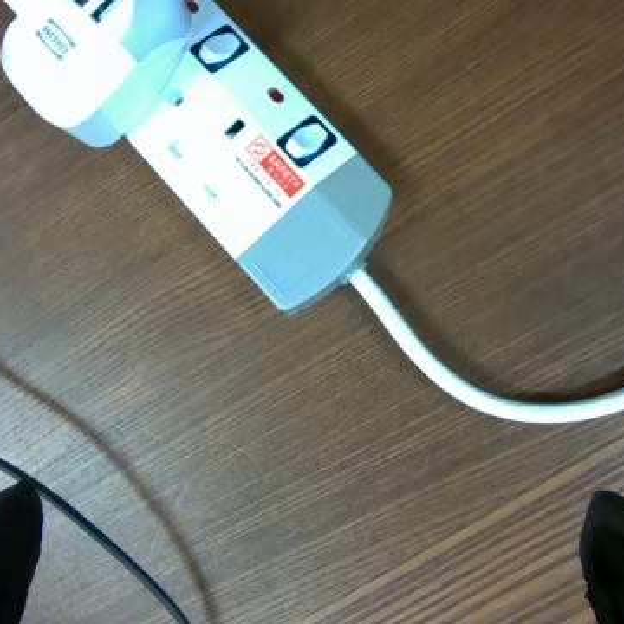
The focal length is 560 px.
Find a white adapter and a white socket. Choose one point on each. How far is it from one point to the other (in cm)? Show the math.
White adapter: pixel (82, 70), depth ≈ 19.6 cm
White socket: pixel (266, 156), depth ≈ 22.0 cm
Offset across the image ≈ 6.7 cm
Depth offset = 22.0 - 19.6 = 2.4 cm
Distance = √(offset across the image² + depth offset²) = √(6.7² + 2.4²) = 7.1 cm
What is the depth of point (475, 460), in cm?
23.0
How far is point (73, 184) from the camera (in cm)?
26.1
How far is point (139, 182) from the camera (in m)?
0.256
